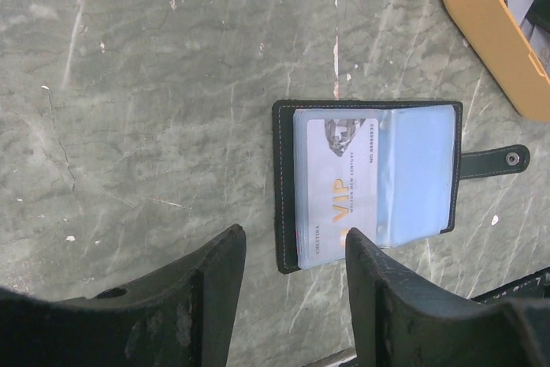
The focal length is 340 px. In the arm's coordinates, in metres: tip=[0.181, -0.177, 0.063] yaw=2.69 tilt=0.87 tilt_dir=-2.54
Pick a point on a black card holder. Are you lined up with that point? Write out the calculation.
Black card holder: pixel (484, 163)
Going straight down, the gripper lands at: (249, 207)
Error right in the picture ≈ 0.205 m
Error up in the picture ≈ 0.019 m
Picture right, in the arm's axes = (cos(yaw), sin(yaw)) = (cos(2.69), sin(2.69)) = (-0.900, 0.436)
Picture up, in the arm's axes = (-sin(yaw), cos(yaw)) = (-0.436, -0.900)
Move = error right × picture right + error up × picture up = 0.205 × (-0.900, 0.436) + 0.019 × (-0.436, -0.900) = (-0.193, 0.072) m
Goal = tip + move = (0.181, -0.177) + (-0.193, 0.072) = (-0.012, -0.105) m
Distance to move = √((-0.193)² + 0.072²) = 0.206 m
Lined up (within 0.02 m)? 0.206 ≥ 0.02, so no
